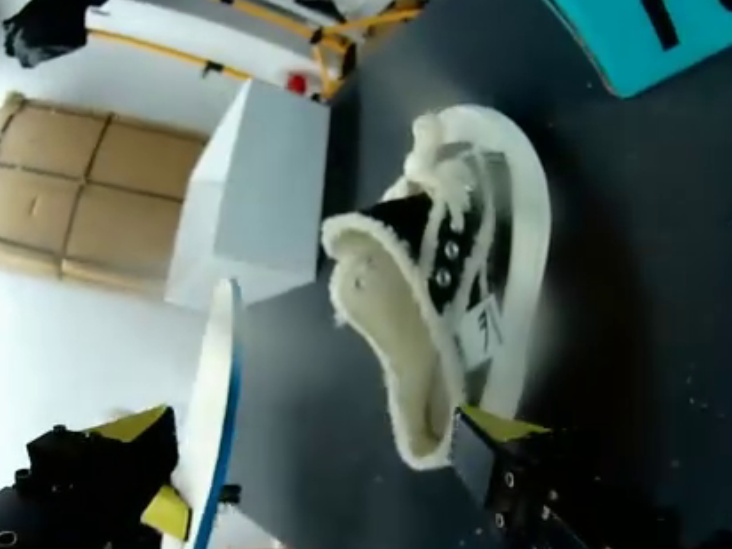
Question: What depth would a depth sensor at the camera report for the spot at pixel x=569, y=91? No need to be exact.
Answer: Approximately 230 millimetres.

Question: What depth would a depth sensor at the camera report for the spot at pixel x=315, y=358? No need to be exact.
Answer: Approximately 441 millimetres.

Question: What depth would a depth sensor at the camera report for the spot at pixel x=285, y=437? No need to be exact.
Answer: Approximately 460 millimetres.

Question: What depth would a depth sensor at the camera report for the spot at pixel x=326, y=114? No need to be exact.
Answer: Approximately 559 millimetres.

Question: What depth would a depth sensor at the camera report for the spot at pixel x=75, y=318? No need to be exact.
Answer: Approximately 1186 millimetres.

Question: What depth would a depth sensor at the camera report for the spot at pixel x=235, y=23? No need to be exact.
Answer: Approximately 1697 millimetres.

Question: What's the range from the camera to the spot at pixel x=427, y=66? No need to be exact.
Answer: Approximately 381 millimetres.

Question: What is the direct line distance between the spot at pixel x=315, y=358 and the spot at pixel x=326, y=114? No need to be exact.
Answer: Approximately 373 millimetres.

